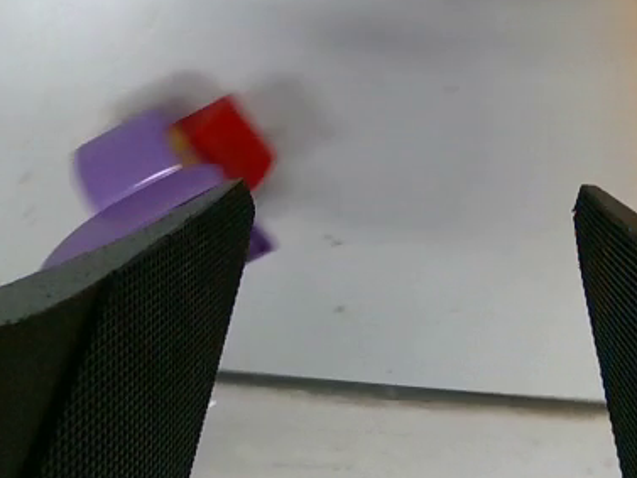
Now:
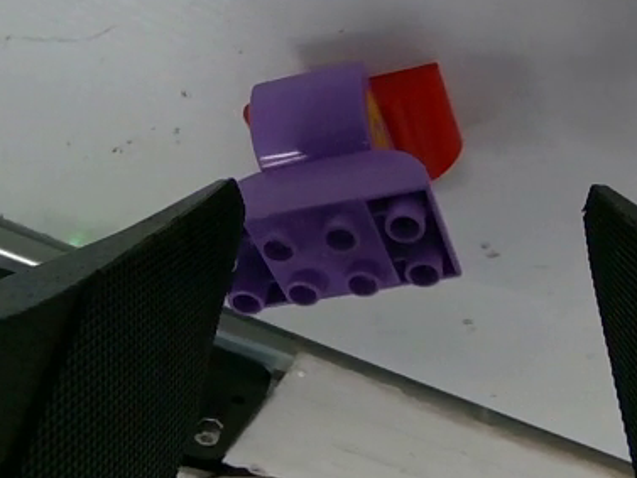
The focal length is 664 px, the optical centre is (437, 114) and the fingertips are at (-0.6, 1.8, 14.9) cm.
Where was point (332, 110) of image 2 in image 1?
[149, 149]
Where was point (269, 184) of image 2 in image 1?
[104, 222]
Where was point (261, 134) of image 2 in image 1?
[93, 184]
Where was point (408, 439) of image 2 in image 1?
[329, 437]
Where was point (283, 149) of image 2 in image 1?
[110, 191]
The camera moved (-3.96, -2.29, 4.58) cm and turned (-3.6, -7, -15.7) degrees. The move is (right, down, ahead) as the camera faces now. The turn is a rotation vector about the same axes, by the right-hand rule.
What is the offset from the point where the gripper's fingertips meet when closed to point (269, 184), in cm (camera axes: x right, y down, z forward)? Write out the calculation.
Same point in image 1: (104, 222)
Lens distortion: small
Corrected for the turn = (104, 222) rotated by (3.6, 7, 15.7) degrees = (190, 98)
Disparity in y = 98 - 184 = -86 px
Pixels from centre = 98 - 114 = -16 px
Depth = (focal length * move down - pixels from centre * move ahead) / disparity = (664 * (-2.29) - (-16) * 4.58) / (-86) = (-1520.56 - (-73.28)) / (-86) = -1447.28 / (-86) = 16.8 cm
Right of the camera = (x - centre x) * depth / focal length = (269 - 437) * 16.8 / 664 = -4.3 cm
Down from the camera = (y - centre y) * depth / focal length = (184 - 114) * 16.8 / 664 = 1.8 cm
From the fingertips = (right, down, depth) - fingertips = (-4.3, 1.8, 16.8) - (-0.6, 1.8, 14.9) = (-3.7, 0.0, 1.9) cm
Between the fingers? maybe
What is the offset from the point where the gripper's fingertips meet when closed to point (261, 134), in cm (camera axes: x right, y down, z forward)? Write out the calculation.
Same point in image 1: (93, 184)
Lens distortion: small
Corrected for the turn = (93, 184) rotated by (3.6, 7, 15.7) degrees = (189, 60)
Disparity in y = 60 - 134 = -74 px
Pixels from centre = 60 - 114 = -54 px
Depth = (focal length * move down - pixels from centre * move ahead) / disparity = (664 * (-2.29) - (-54) * 4.58) / (-74) = (-1520.56 - (-247.32)) / (-74) = -1273.24 / (-74) = 17.2 cm
Right of the camera = (x - centre x) * depth / focal length = (261 - 437) * 17.2 / 664 = -4.6 cm
Down from the camera = (y - centre y) * depth / focal length = (134 - 114) * 17.2 / 664 = 0.5 cm
From the fingertips = (right, down, depth) - fingertips = (-4.6, 0.5, 17.2) - (-0.6, 1.8, 14.9) = (-4.0, -1.3, 2.3) cm
Between the fingers? no
